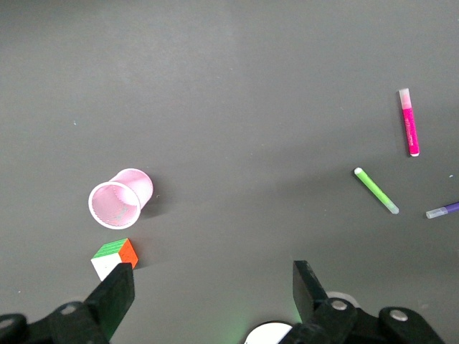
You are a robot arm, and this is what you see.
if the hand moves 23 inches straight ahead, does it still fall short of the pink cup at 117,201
No.
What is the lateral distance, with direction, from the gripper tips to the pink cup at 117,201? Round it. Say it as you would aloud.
Nine inches left.
